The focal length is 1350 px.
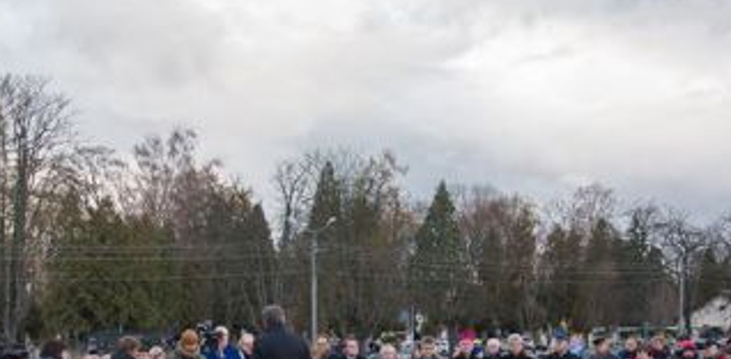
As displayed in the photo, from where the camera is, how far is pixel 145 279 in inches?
2781

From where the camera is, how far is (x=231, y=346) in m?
19.0

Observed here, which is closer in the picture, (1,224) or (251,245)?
(1,224)

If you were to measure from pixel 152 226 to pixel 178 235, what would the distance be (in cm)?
181

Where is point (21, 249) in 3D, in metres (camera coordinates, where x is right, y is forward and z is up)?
(-14.57, 56.60, -2.96)

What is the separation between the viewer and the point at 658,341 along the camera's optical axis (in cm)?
2557

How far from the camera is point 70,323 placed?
6906cm

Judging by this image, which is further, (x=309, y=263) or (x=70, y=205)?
(x=309, y=263)

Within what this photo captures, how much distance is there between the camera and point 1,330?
58600 millimetres

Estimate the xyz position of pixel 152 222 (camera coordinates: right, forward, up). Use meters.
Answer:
(-11.72, 73.99, -2.33)

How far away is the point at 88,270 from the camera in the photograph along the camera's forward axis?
6772 cm

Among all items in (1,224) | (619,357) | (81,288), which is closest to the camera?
(619,357)

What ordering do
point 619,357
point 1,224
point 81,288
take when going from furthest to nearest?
point 81,288
point 1,224
point 619,357

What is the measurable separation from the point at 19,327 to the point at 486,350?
42075mm

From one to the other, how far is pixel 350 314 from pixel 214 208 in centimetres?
971

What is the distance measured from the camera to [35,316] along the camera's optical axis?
6647 cm

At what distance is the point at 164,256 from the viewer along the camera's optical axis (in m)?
71.4

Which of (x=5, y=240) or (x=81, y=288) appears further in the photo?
(x=81, y=288)

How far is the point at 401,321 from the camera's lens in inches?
3100

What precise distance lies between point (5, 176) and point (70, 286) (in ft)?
43.4

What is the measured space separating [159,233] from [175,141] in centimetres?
554

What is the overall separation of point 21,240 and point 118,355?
130 ft

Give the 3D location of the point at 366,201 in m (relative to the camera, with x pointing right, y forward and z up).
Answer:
(0.06, 79.98, -1.30)
